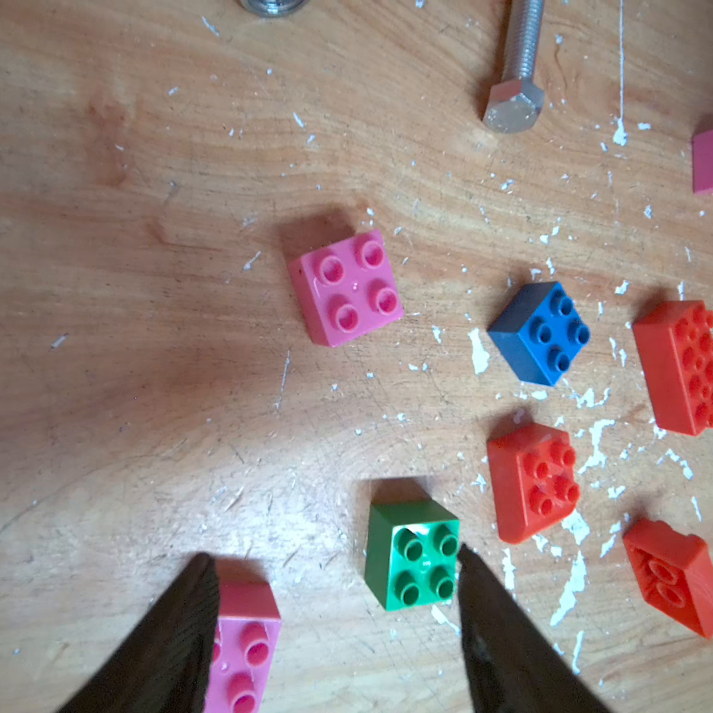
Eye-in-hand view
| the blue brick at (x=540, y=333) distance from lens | 16.9 cm. |
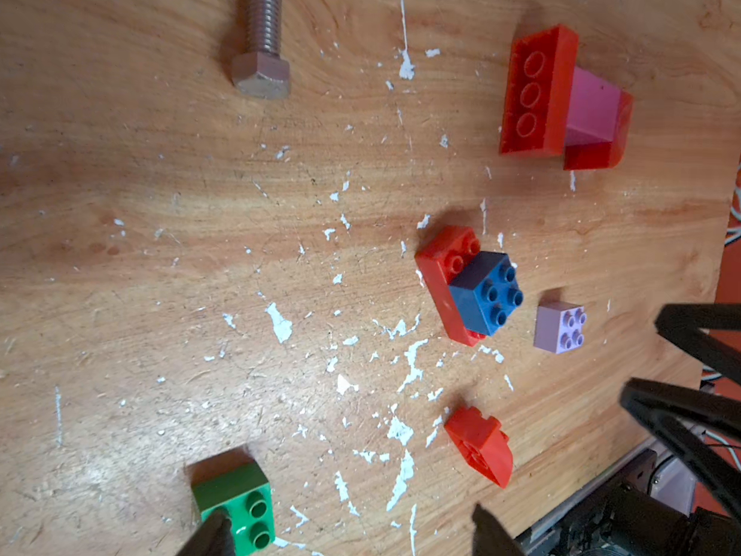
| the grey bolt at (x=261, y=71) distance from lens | 15.0 cm. |
